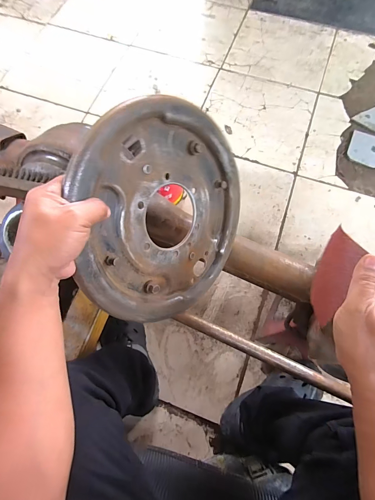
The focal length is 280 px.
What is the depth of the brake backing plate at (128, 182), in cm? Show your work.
Edges: (152, 95), (152, 321)
Real size ≈ 31.7 cm
Apparent size = 321 − 95 = 226 px
Distance from the camera = focal length × real size ÷ apparent size = 280 × 31.7 ÷ 226 = 39.3 cm
